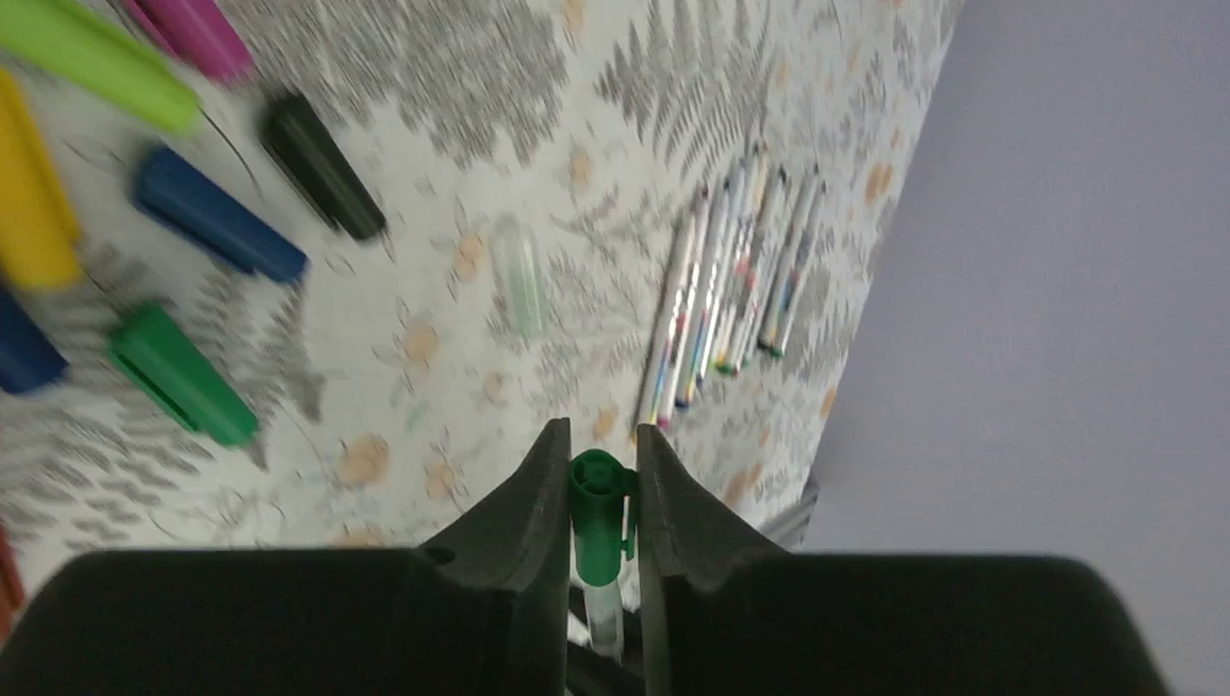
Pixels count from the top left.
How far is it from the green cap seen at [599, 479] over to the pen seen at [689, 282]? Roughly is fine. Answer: distance from the green cap seen at [599, 479] to the pen seen at [689, 282] is roughly 21 cm
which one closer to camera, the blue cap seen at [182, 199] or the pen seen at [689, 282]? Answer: Checking the blue cap seen at [182, 199] against the pen seen at [689, 282], the one with less depth is the blue cap.
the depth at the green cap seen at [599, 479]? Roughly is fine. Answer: The image puts the green cap seen at [599, 479] at a depth of 13 cm.
